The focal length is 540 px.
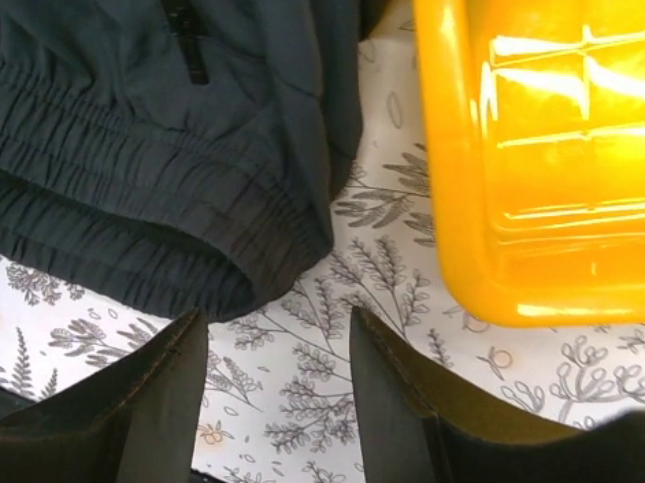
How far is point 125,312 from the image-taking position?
0.240 meters

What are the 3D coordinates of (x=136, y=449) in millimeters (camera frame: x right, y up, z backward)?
(-28, -31, -77)

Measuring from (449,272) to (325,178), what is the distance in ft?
0.167

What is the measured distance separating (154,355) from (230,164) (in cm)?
9.1

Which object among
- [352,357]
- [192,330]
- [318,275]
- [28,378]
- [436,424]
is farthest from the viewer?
[28,378]

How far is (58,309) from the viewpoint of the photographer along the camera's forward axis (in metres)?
0.249

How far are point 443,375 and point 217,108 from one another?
0.129 m

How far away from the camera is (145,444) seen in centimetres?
8.2

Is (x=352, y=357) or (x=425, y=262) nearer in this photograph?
(x=352, y=357)

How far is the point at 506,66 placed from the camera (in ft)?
0.612

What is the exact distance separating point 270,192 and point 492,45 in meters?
0.089

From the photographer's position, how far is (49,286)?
24.7cm

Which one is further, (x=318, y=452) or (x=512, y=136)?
(x=318, y=452)

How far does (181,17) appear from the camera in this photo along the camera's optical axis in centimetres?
16.8

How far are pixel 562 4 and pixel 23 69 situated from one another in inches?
7.40

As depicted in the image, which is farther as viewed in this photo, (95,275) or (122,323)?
(122,323)

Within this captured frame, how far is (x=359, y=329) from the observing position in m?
0.134

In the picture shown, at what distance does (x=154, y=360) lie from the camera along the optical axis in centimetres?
10.1

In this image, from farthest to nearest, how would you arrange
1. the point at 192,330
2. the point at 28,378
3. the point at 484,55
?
the point at 28,378 > the point at 484,55 > the point at 192,330

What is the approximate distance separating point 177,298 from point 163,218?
36 mm

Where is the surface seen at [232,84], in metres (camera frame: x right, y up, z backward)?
(-0.031, 0.054, -0.185)

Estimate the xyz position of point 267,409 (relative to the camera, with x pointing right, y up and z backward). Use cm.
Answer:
(-2.4, -7.3, -23.2)

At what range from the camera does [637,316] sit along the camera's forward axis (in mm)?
134
